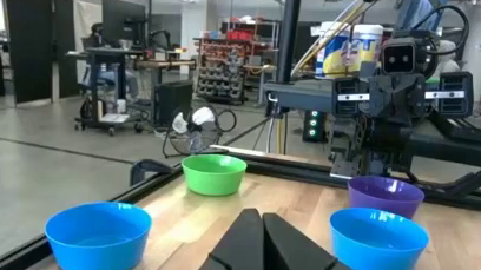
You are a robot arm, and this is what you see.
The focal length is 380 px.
Turning the camera which way, right or left, would succeed in moving the blue bowl at pixel column 98, row 232 toward the centre of the frame? -> left
Pushing it away from the image centre, which direction does the blue bowl at pixel column 98, row 232 go: right or left? -> left
